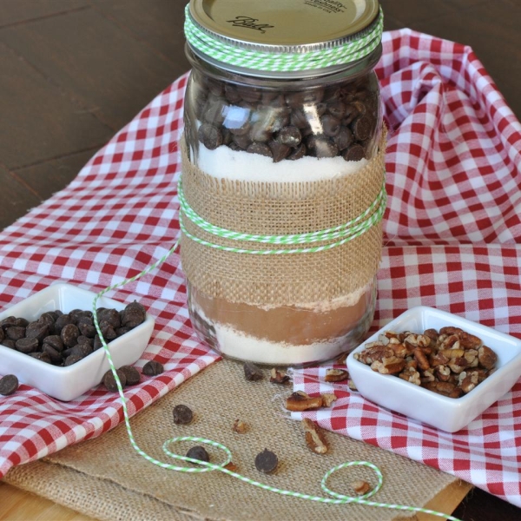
Any idea how far the spot at (33,419) is from the scattered pecan piece at (314,437)? Roughly is fine.
Answer: 13 centimetres
Depth of the scattered pecan piece at (314,437) from the viewer? Roughly is fine.
Answer: 68 centimetres
Estimate depth: the jar neck. Roughly is fine.
Answer: 64 centimetres
Tell me the distance from the viewpoint to the jar lid ring band. Roughly is fine.
Answer: 64 centimetres
Quick one: depth of the spot at (33,419)? Roughly is fine.
Answer: 67 centimetres
Depth of the spot at (160,390) from the viewer? Roughly is fine.
Answer: 70 centimetres
distance camera the spot at (341,341)
Roughly is fine.
Answer: 73 centimetres
depth of the spot at (338,39)
Roughly is fine.
Answer: 64 centimetres
